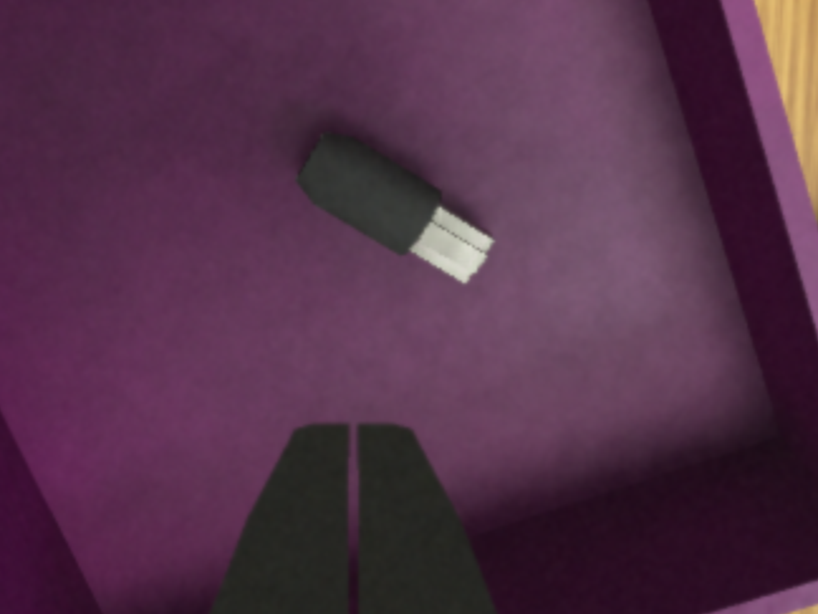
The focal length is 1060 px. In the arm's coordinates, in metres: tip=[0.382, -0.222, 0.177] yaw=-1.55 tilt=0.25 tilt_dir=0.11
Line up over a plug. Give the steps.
Plug: at (390, 205)
Spot straight below the gripper: (364, 207)
Offset right in the picture ≈ 0.006 m
Offset up in the picture ≈ 0.001 m
Picture right, in the arm's axes = (cos(yaw), sin(yaw)) = (cos(-1.55), sin(-1.55)) = (0.021, -1.000)
Picture up, in the arm's axes = (-sin(yaw), cos(yaw)) = (1.000, 0.021)
Move = offset right · picture right + offset up · picture up = 0.006 · (0.021, -1.000) + 0.001 · (1.000, 0.021) = (0.001, -0.006) m
Target = tip + move = (0.382, -0.222) + (0.001, -0.006) = (0.383, -0.228) m
Distance to move = √(0.001² + (-0.006)²) = 0.006 m
Lined up to begin with (within 0.02 m)? 0.006 < 0.02, so yes
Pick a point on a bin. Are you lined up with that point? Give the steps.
Bin: at (177, 301)
Spot straight below the gripper: (364, 207)
Offset right in the picture ≈ -0.044 m
Offset up in the picture ≈ -0.026 m
Picture right, in the arm's axes = (cos(yaw), sin(yaw)) = (cos(-1.55), sin(-1.55)) = (0.021, -1.000)
Picture up, in the arm's axes = (-sin(yaw), cos(yaw)) = (1.000, 0.021)
Move = offset right · picture right + offset up · picture up = -0.044 · (0.021, -1.000) + (-0.026) · (1.000, 0.021) = (-0.027, 0.043) m
Target = tip + move = (0.382, -0.222) + (-0.027, 0.043) = (0.355, -0.179) m
Distance to move = √((-0.027)² + 0.043²) = 0.051 m
Lined up (within 0.02 m)? 0.051 ≥ 0.02, so no
